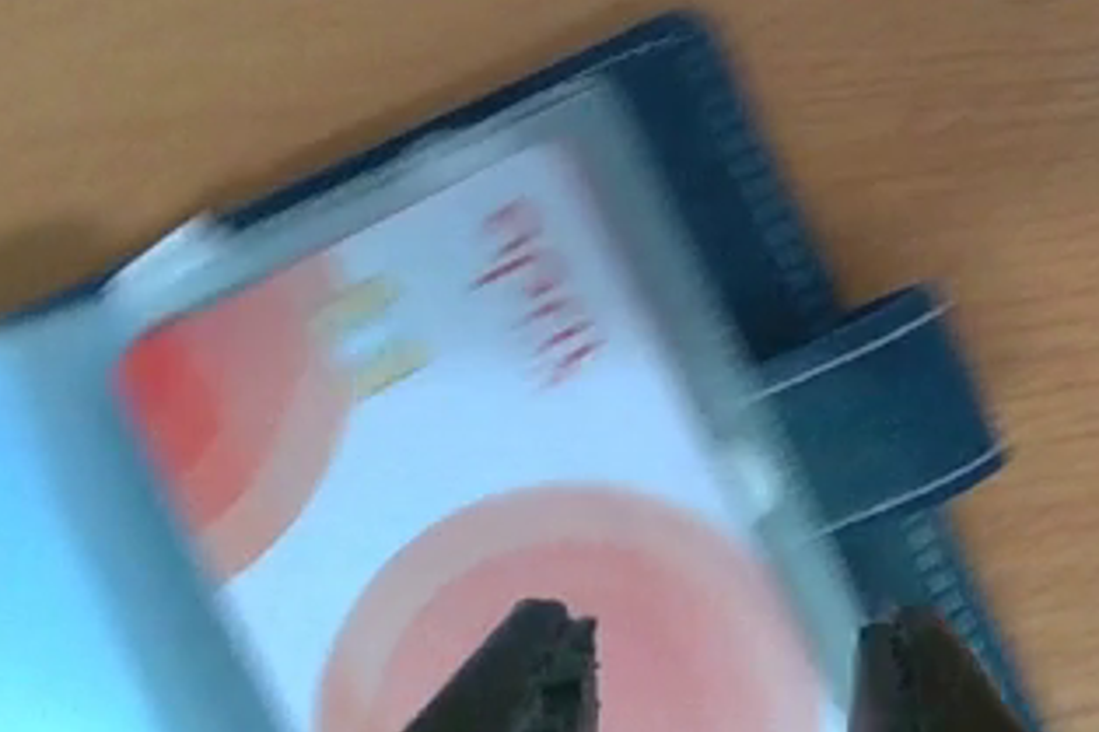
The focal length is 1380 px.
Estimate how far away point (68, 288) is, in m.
0.16
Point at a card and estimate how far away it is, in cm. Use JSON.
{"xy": [435, 425], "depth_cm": 14.7}
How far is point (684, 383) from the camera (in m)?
0.15
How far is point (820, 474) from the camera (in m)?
0.15
